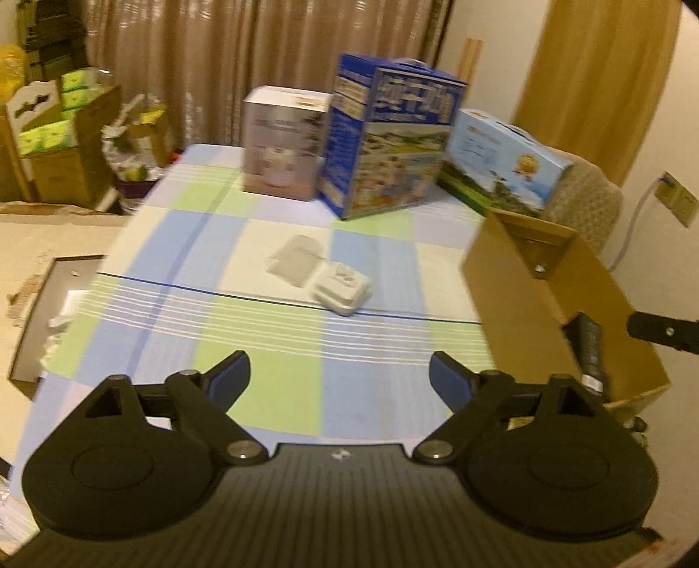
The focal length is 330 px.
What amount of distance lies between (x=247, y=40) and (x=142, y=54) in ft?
1.90

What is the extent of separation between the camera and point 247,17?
3.429 ft

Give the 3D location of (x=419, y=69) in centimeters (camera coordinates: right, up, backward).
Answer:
(12.7, 33.5, -44.1)

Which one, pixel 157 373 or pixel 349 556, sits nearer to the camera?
pixel 349 556

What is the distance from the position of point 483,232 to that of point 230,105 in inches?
55.92

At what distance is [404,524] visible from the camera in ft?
0.13

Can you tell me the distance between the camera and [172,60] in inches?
46.66

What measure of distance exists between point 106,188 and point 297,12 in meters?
1.11

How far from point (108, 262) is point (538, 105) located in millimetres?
967

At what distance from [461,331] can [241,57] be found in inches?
56.85

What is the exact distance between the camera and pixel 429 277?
20.16 inches

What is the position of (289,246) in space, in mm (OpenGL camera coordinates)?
(-80, 48, -503)

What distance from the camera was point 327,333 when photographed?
40.3cm

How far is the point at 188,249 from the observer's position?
1.501 ft

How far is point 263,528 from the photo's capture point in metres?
0.04

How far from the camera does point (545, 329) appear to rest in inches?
12.10

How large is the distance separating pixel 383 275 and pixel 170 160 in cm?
99.2

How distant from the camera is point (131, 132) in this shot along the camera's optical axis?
88.6 cm

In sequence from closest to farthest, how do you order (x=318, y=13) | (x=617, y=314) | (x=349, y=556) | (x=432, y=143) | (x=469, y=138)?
1. (x=349, y=556)
2. (x=617, y=314)
3. (x=432, y=143)
4. (x=469, y=138)
5. (x=318, y=13)

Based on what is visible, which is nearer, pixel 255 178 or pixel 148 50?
pixel 255 178

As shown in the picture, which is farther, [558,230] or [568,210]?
[568,210]

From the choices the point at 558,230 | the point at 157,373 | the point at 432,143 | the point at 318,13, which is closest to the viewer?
the point at 157,373

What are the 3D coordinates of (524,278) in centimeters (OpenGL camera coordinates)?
(22.5, -0.3, -35.6)
